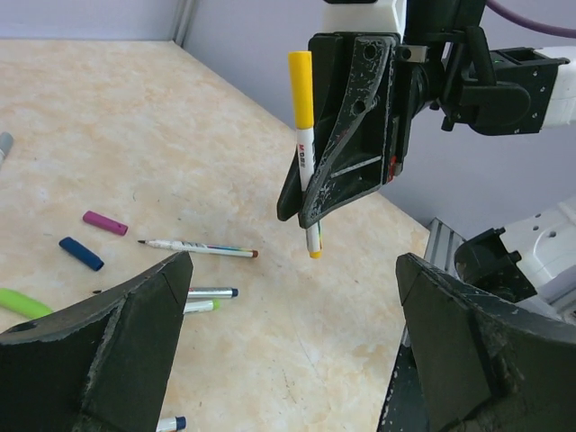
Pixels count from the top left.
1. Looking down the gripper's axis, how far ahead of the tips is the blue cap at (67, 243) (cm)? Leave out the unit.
10.3
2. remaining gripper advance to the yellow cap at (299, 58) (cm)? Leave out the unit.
9.2
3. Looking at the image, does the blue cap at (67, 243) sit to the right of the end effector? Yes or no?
no
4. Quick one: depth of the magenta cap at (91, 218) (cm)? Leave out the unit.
35.2
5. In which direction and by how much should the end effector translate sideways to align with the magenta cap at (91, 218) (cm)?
20.5 to the left
